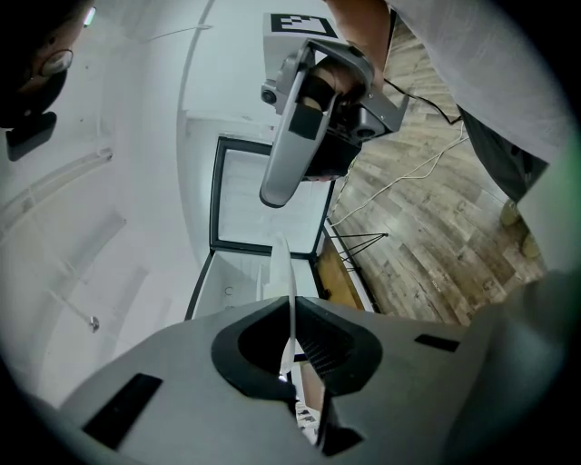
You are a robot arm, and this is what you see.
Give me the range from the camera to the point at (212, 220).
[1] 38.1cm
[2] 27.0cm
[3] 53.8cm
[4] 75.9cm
[3]
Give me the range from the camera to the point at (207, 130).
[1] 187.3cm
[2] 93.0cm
[1]
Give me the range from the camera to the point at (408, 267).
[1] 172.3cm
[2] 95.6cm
[2]
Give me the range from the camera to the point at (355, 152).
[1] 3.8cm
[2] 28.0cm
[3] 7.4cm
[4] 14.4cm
[4]
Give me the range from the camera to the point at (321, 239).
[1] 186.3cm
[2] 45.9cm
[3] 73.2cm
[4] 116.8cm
[3]
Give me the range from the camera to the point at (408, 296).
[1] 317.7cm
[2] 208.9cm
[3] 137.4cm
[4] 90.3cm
[4]
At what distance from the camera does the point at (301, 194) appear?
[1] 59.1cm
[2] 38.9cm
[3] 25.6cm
[1]
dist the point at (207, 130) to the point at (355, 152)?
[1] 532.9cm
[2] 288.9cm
[2]
